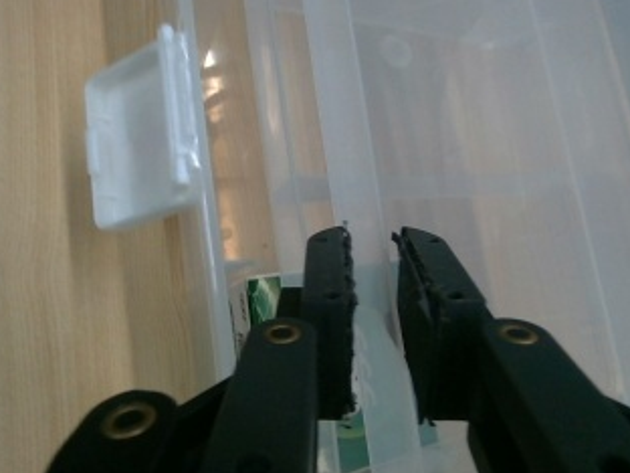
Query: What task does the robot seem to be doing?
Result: Reaching into or handling a plastic box
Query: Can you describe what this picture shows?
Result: A black two-fingered gripper is held over a clear plastic container with a white latch, resting on a light wood-grain surface, with something green and white near the fingers.
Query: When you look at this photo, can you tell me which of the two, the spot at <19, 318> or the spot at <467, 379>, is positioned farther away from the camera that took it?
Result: The spot at <19, 318>, it's more distant.
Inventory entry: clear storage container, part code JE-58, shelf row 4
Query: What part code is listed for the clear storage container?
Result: The part code listed is JE-58.
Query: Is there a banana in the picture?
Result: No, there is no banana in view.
